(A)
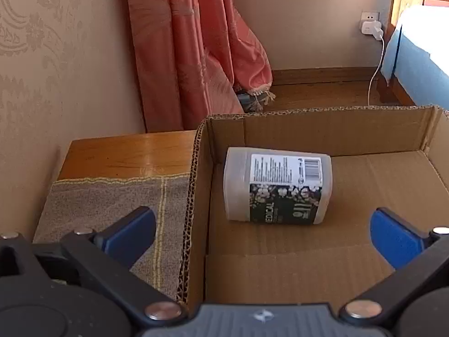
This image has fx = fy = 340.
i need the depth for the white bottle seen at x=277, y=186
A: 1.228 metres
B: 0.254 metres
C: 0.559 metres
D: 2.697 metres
B

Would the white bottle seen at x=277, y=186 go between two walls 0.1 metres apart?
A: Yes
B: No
A

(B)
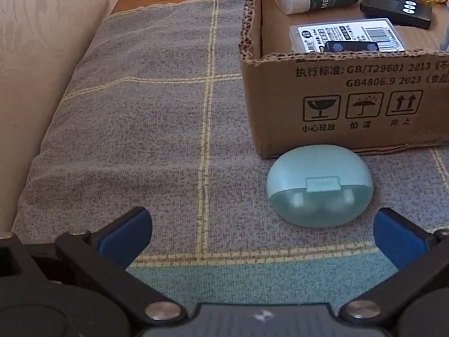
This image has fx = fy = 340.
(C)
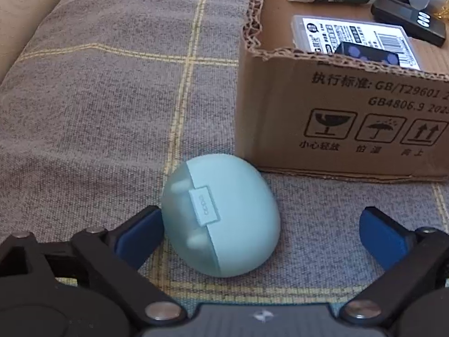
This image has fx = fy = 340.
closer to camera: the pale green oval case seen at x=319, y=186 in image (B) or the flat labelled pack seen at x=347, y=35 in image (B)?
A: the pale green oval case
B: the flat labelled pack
A

